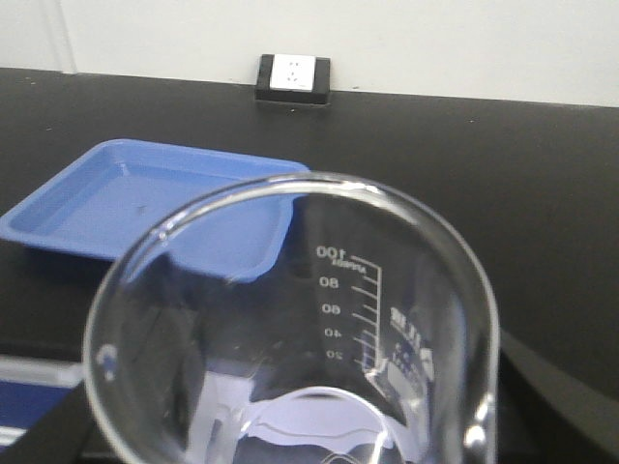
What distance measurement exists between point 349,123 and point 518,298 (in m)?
0.490

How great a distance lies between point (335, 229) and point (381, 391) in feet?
0.148

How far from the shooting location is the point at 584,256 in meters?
0.591

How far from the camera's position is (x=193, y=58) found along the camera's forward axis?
1.049 meters

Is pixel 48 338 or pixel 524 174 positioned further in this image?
pixel 524 174

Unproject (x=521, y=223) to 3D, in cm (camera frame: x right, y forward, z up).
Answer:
(28.6, 64.7, -0.9)

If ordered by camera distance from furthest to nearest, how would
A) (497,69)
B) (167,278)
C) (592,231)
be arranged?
(497,69) > (592,231) > (167,278)

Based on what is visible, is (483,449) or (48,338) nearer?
(483,449)

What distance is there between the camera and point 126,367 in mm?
91

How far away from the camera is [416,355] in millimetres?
111

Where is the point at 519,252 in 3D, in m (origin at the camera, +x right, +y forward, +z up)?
(0.260, 0.595, -0.044)

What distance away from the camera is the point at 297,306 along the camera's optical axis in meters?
0.122

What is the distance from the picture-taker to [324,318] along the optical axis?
0.124 meters

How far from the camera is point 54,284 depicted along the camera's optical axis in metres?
0.527

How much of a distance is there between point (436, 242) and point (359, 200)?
0.77 inches

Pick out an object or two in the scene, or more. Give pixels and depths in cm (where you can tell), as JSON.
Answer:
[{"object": "small graduated beaker", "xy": [291, 330]}, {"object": "blue plastic tray", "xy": [58, 227], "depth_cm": 60.2}]

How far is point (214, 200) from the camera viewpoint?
109 mm

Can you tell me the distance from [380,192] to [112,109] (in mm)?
918
